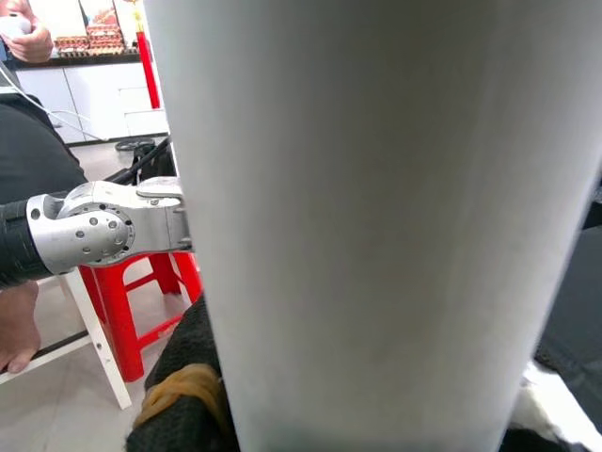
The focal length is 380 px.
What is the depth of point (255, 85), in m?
0.041
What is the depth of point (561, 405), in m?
0.063
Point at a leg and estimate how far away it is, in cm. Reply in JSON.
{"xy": [377, 217], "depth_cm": 4.3}
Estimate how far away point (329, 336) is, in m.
0.051
